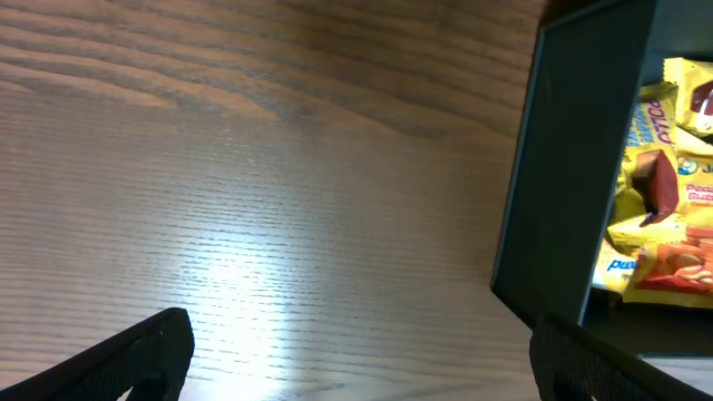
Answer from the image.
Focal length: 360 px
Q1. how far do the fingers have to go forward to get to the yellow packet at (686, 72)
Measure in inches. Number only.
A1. 7.3

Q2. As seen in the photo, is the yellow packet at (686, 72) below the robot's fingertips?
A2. no

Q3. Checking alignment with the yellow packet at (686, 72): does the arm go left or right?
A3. right

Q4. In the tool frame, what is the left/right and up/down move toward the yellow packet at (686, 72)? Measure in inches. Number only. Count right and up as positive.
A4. [8.7, 1.7]

